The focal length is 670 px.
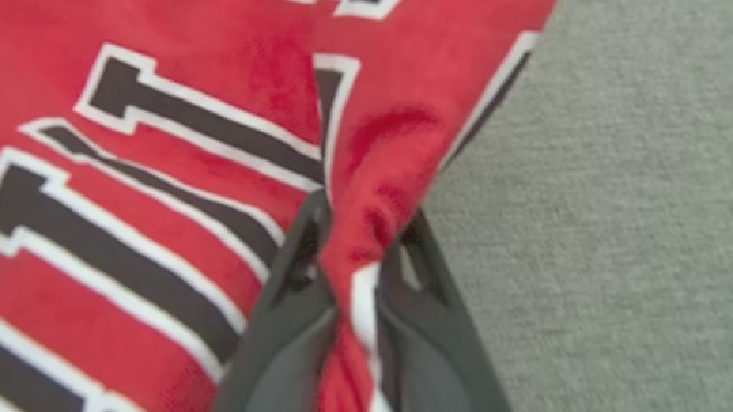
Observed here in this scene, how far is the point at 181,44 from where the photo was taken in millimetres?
117

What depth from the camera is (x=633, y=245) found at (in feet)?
0.492

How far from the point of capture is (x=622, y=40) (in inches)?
7.16

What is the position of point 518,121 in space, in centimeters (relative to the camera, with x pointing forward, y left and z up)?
(16.5, -3.7, 2.1)

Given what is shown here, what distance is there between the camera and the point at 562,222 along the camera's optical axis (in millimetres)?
152

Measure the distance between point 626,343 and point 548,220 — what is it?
2.9cm

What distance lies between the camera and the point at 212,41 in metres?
0.116

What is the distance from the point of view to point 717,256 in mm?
150

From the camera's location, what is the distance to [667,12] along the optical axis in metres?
0.189

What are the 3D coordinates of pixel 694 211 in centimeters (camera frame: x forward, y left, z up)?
(15.5, -7.4, -0.1)

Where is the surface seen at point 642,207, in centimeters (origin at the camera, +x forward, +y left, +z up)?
(15.5, -6.2, 0.0)

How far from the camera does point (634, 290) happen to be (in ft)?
0.475

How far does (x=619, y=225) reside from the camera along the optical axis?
0.152 metres
